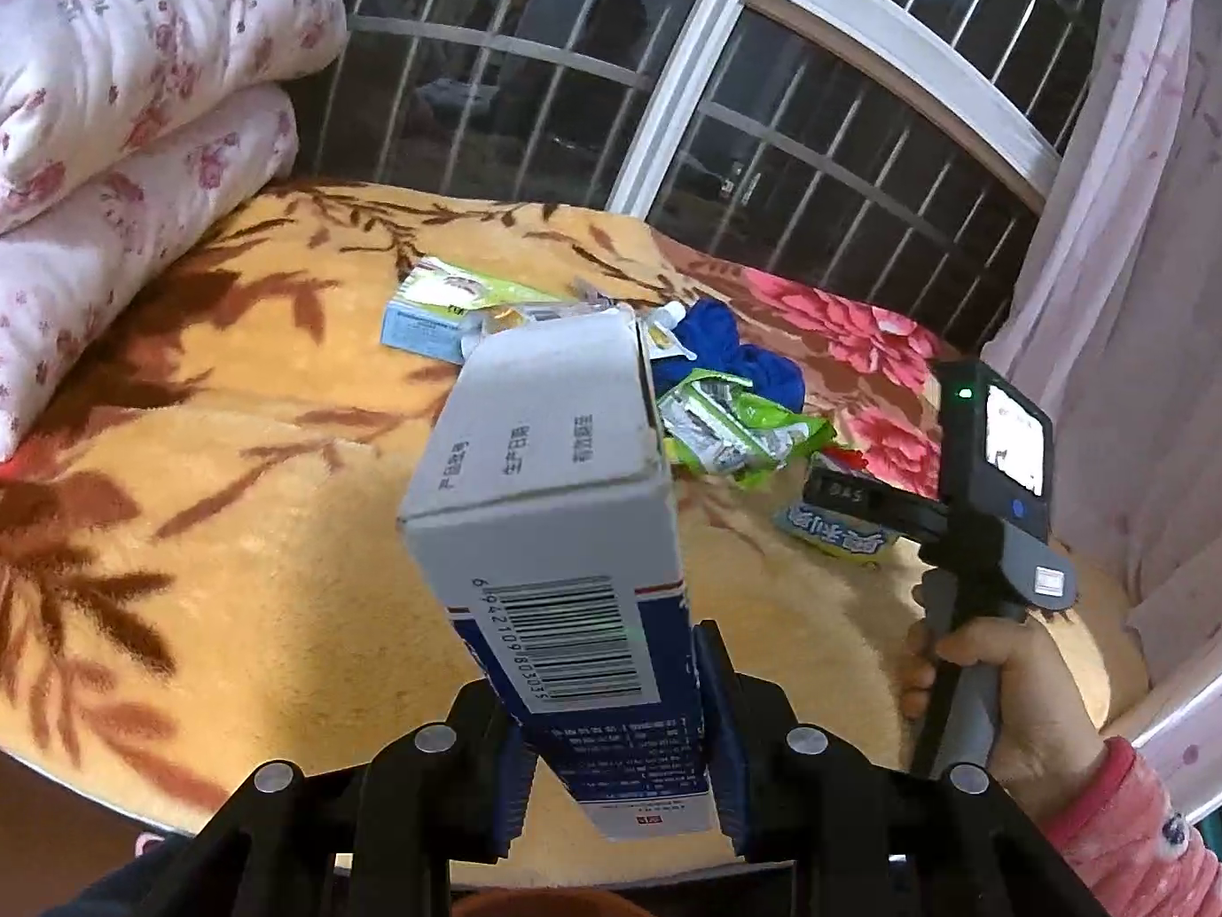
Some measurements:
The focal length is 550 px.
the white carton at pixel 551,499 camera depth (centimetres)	5.6
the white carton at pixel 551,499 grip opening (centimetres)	3.0
